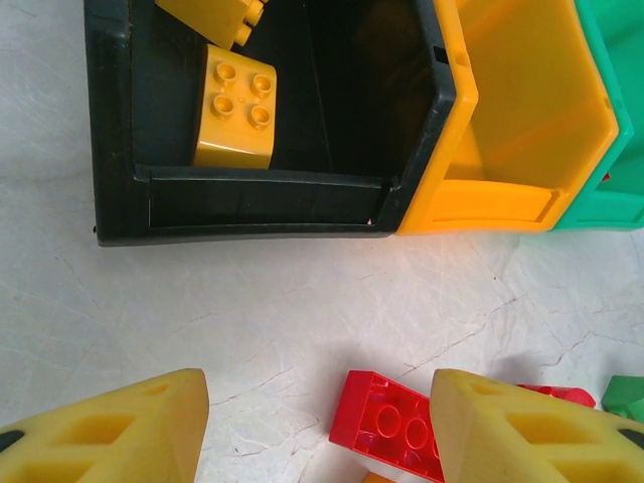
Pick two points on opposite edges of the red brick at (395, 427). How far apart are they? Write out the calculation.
Actual size ≈ 3.2 cm
Endpoints: (382, 462), (410, 389)
Size in pixels = √((410 − 382)² + (462 − 389)²) = 78 px
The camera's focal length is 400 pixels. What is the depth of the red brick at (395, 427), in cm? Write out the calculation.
Depth = focal length × actual size / size in pixels = 400 × 3.2 / 78 = 16.4 cm
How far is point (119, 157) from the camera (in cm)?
10.6
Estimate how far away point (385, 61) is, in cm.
17.2
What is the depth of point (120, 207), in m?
0.115
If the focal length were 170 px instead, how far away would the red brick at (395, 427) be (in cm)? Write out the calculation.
Depth = focal length × actual size / size in pixels = 170 × 3.2 / 78 = 7.0 cm
